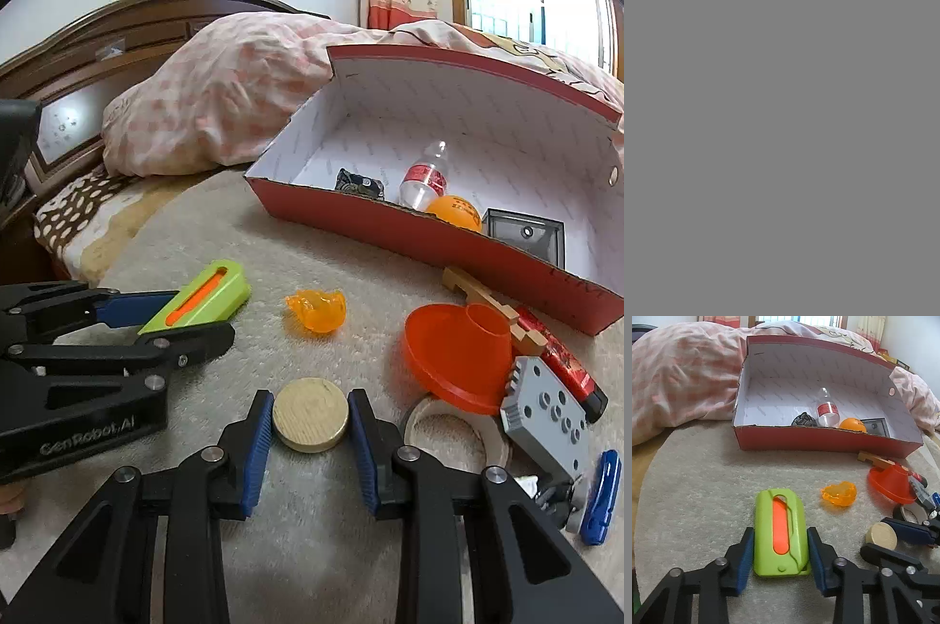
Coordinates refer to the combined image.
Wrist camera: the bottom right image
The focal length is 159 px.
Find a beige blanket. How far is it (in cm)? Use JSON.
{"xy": [694, 482], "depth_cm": 15.5}
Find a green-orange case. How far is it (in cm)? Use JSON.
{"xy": [780, 533], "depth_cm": 10.9}
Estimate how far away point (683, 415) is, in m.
0.21
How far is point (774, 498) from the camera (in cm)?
12.6
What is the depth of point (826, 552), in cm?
8.8
